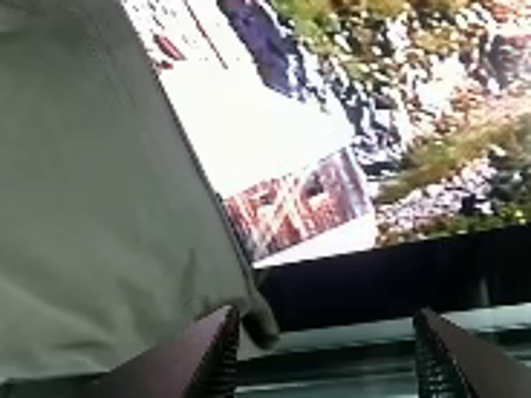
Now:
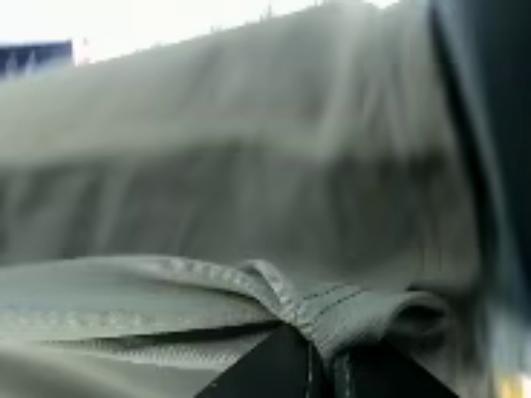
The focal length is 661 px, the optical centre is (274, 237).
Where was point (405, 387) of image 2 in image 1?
on the gripper
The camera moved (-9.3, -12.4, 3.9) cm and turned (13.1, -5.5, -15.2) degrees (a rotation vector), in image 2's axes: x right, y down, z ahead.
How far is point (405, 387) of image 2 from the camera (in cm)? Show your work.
Match in image 1: it moves with the camera, so can't triangulate
Depth by eye: about 12.2 cm
